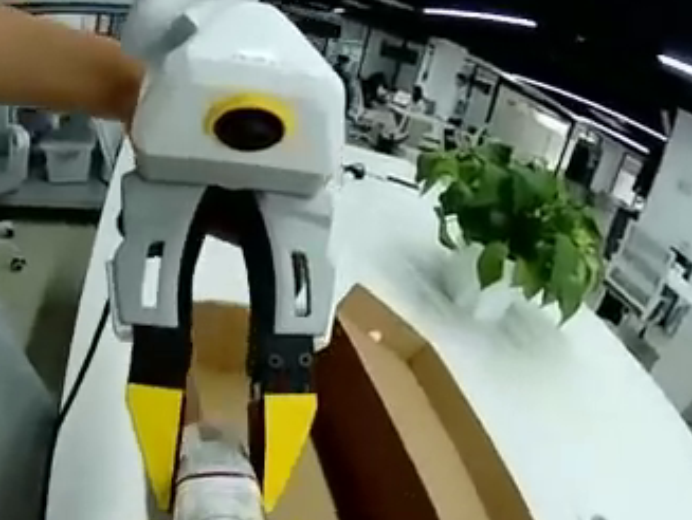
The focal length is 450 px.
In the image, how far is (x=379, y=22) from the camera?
6.17m

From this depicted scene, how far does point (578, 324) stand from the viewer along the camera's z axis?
3.156 ft

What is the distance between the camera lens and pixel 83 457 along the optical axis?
0.30 metres

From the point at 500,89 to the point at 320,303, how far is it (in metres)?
6.93

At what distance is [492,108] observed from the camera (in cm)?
623.8

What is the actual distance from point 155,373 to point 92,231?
2.39m

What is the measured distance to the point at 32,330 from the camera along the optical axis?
136.2 centimetres

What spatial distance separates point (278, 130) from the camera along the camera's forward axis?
0.14 m

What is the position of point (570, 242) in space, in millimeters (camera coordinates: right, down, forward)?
(359, -41, 646)

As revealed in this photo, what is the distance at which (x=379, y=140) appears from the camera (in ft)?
18.78

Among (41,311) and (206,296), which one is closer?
(206,296)

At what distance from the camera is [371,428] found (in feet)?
1.18

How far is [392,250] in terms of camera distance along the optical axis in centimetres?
92.9

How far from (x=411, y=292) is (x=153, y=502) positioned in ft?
1.87

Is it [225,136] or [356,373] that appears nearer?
[225,136]

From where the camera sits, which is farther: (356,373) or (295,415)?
(356,373)

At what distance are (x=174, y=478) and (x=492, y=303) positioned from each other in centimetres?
72.2

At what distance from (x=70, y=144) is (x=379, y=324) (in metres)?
2.32

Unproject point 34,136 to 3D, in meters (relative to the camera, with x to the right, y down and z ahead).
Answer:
(-1.762, -0.829, 2.119)

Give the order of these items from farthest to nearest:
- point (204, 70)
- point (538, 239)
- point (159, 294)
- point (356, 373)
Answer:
point (538, 239) > point (356, 373) > point (159, 294) > point (204, 70)

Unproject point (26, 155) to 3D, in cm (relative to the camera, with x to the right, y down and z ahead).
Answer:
(-128.5, -50.5, 149.1)

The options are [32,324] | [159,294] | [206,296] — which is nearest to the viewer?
[159,294]

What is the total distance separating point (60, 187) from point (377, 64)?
543.5 centimetres
